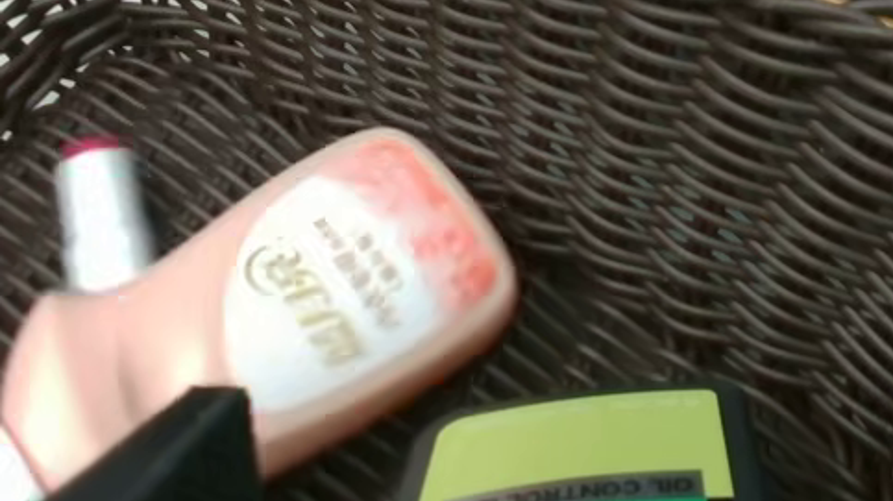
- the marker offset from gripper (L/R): 118 millimetres left
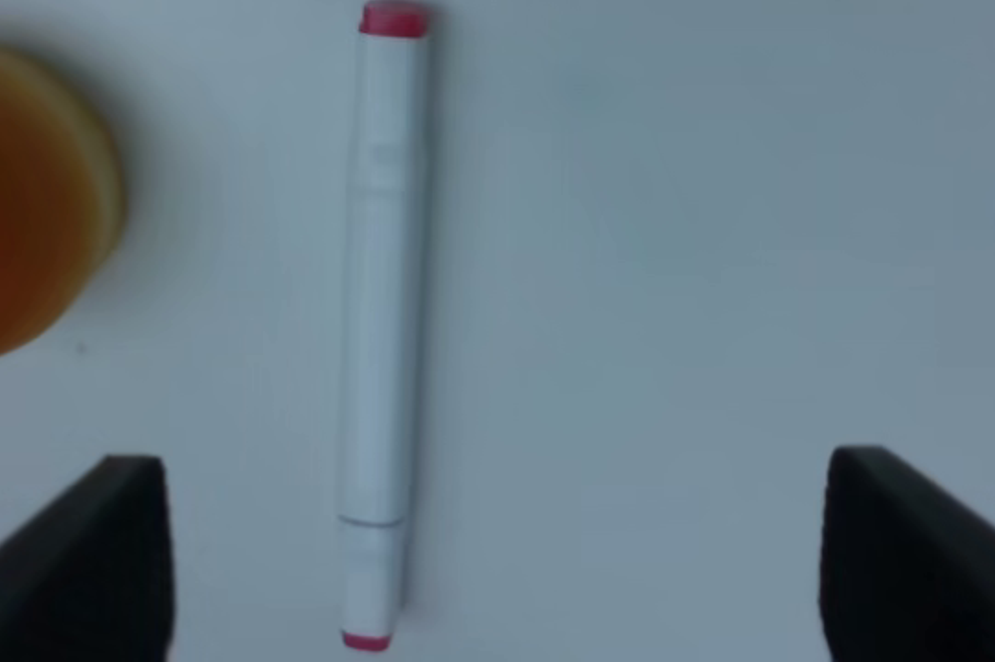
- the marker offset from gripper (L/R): 21 millimetres left
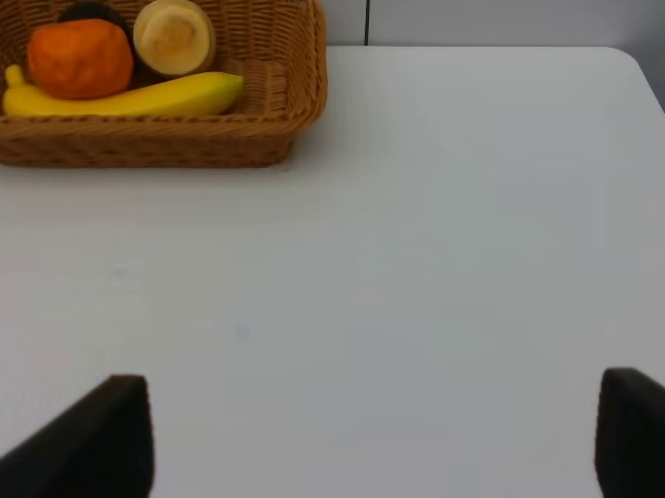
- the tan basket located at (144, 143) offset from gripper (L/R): 162 millimetres left
